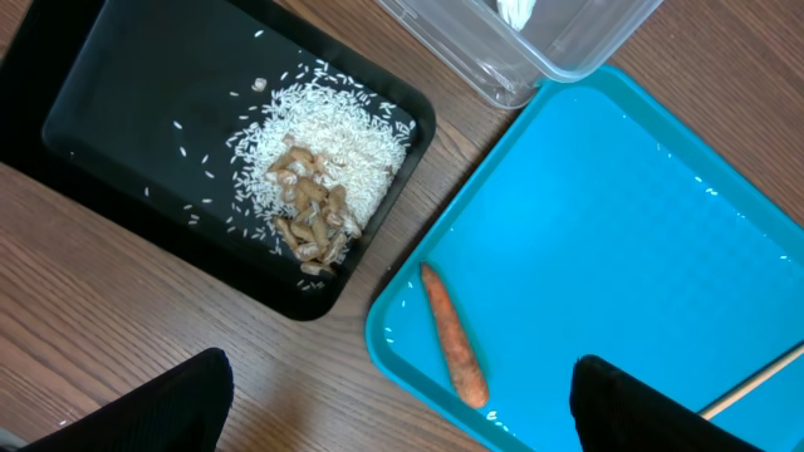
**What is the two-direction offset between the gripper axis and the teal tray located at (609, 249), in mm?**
right by 174 / down by 95

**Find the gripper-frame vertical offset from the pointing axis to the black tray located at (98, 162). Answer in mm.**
down by 20

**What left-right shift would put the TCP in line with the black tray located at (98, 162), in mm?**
left by 235

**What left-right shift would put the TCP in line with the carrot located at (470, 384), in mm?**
right by 53

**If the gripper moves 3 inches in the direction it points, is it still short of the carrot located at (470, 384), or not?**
yes

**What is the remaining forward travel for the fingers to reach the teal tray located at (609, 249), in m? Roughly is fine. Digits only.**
0.23

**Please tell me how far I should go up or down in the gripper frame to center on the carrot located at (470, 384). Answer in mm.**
down by 182

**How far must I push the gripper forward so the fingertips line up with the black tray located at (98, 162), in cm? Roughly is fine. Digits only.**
23

